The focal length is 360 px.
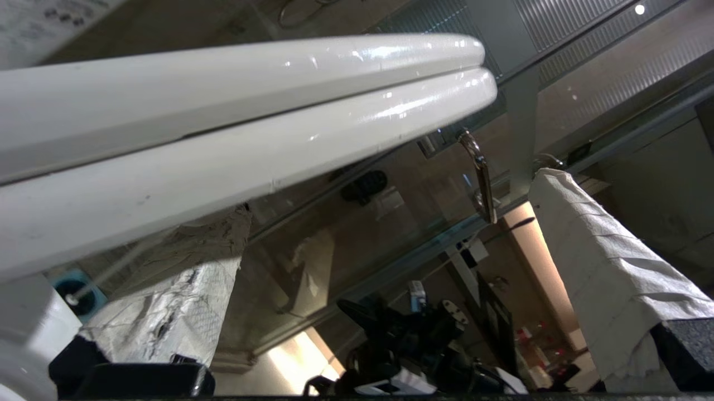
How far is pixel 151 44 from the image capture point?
0.890m
